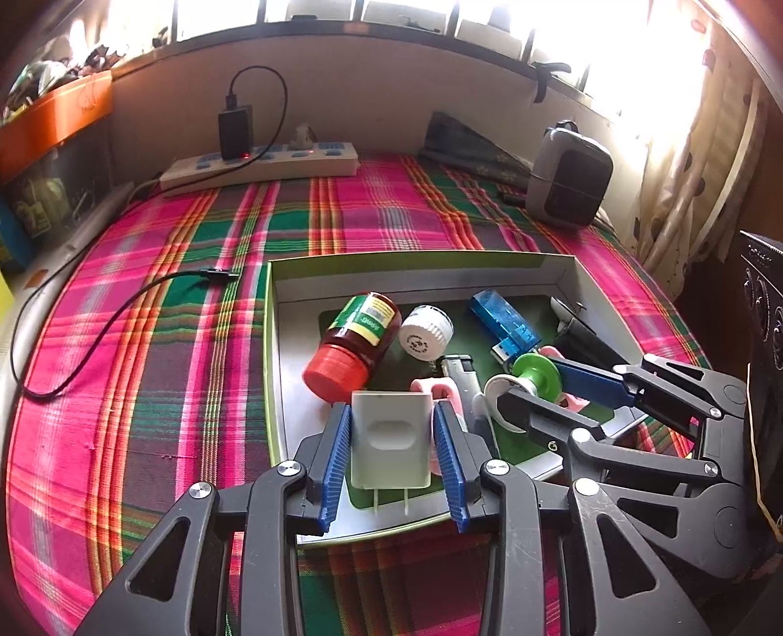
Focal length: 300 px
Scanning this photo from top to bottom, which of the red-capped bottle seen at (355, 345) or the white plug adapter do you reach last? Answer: the white plug adapter
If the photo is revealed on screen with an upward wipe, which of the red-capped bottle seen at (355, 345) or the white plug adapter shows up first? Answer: the white plug adapter
